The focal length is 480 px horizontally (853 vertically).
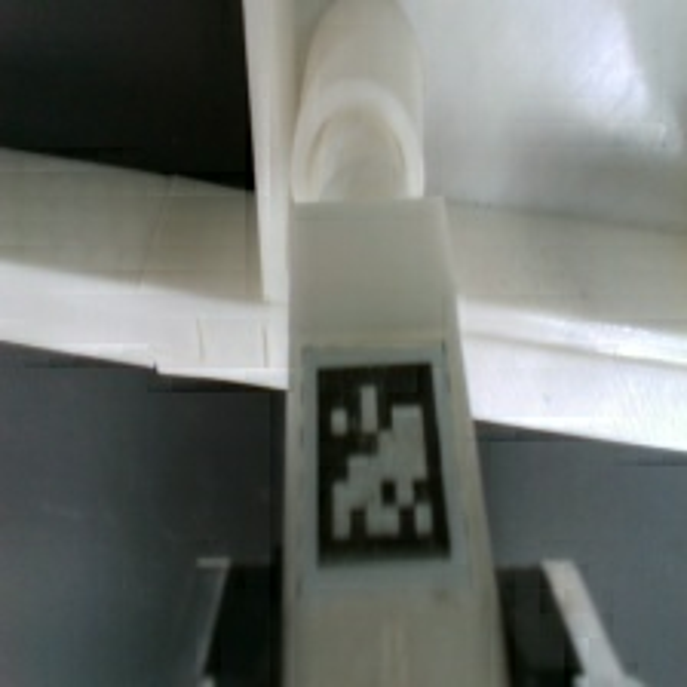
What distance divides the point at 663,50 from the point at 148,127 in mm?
147

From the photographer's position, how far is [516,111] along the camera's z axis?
0.448 ft

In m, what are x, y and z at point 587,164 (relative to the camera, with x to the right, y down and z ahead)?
(0.069, -0.028, 0.141)

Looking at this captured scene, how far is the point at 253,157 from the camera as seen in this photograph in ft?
0.504

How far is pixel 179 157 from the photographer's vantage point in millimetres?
156

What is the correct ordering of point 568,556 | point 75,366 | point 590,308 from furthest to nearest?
1. point 568,556
2. point 75,366
3. point 590,308

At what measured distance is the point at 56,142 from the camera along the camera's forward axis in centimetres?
15.7

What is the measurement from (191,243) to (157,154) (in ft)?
0.076

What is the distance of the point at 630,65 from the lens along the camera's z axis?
0.421ft

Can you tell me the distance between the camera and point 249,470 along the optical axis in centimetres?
22.8

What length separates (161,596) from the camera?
0.953 feet

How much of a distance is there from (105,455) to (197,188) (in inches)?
4.63

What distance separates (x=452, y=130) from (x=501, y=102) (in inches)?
0.54

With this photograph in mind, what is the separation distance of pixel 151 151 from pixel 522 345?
11.9 cm

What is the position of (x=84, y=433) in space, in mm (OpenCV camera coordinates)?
(-123, 25, 227)

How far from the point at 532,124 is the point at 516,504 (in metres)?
0.118

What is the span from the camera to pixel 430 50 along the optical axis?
0.131 metres

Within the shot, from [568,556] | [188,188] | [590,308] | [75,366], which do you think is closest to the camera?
[590,308]

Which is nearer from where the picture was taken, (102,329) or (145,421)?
(102,329)

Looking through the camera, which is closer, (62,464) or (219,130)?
(219,130)

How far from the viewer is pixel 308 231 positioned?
3.36 inches

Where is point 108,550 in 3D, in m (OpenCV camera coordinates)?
(-0.134, 0.067, 0.273)

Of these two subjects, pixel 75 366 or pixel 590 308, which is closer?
pixel 590 308
